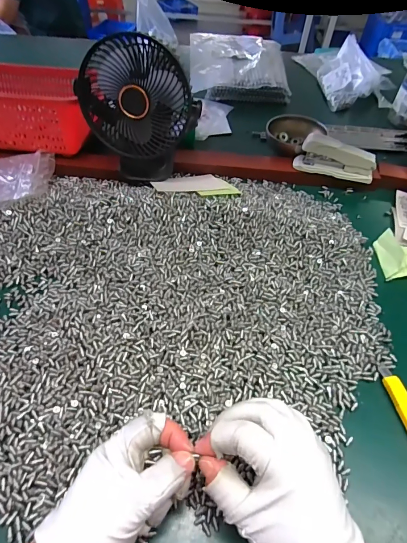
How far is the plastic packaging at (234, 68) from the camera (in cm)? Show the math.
Endpoints: (189, 67), (285, 71)
Real span ≈ 23.6 cm
Apparent span = √((285 - 189)² + (71 - 67)²) = 96 px
Focal length ≈ 340 px
Distance from the camera = focal length × real span / apparent span = 340 × 23.6 / 96 = 83.6 cm
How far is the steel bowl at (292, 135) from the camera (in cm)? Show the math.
Endpoints: (265, 134), (327, 134)
Real span ≈ 11.2 cm
Apparent span = 327 - 265 = 62 px
Distance from the camera = focal length × real span / apparent span = 340 × 11.2 / 62 = 61.4 cm
